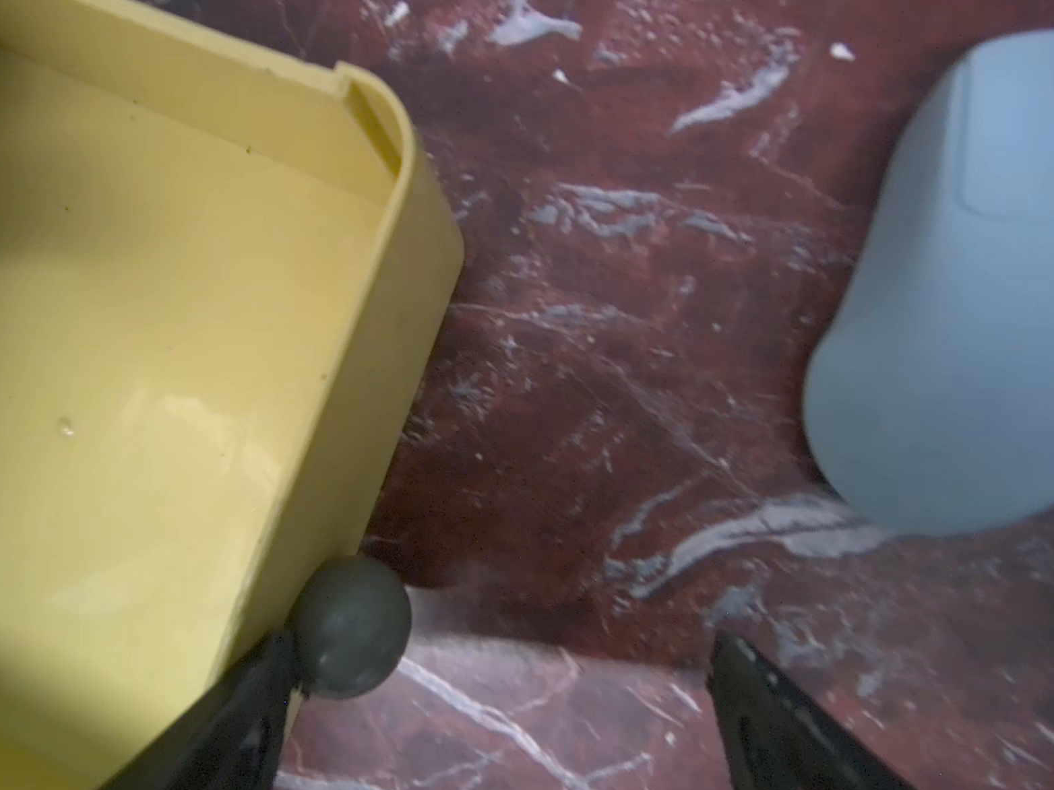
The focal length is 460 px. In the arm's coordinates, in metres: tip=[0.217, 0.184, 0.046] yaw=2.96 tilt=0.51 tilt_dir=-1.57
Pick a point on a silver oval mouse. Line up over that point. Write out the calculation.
Silver oval mouse: at (979, 397)
Where the gripper would land: (515, 589)
Gap right in the image ≈ 0.098 m
Gap up in the image ≈ 0.052 m
Image right, in the arm's axes = (cos(yaw), sin(yaw)) = (cos(2.96), sin(2.96)) = (-0.984, 0.181)
Image up, in the arm's axes = (-sin(yaw), cos(yaw)) = (-0.181, -0.984)
Move = gap right · image right + gap up · image up = 0.098 · (-0.984, 0.181) + 0.052 · (-0.181, -0.984) = (-0.106, -0.033) m
New position = tip + move = (0.217, 0.184) + (-0.106, -0.033) = (0.111, 0.151) m
Length of the move = √((-0.106)² + (-0.033)²) = 0.111 m
Lined up before the move (within 0.02 m)? 0.111 ≥ 0.02, so no
